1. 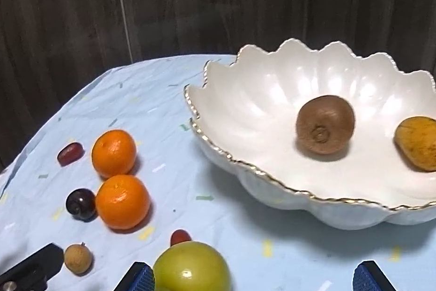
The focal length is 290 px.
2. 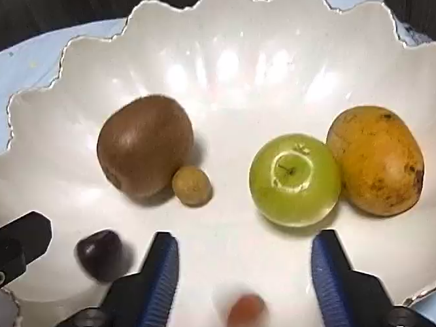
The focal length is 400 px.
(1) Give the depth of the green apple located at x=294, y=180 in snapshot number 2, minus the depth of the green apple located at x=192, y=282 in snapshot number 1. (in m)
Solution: 0.050
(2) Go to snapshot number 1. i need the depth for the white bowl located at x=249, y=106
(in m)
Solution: 0.319
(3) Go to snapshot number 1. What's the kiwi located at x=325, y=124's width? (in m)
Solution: 0.053
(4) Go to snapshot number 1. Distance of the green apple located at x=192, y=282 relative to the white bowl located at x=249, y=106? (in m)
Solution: 0.227
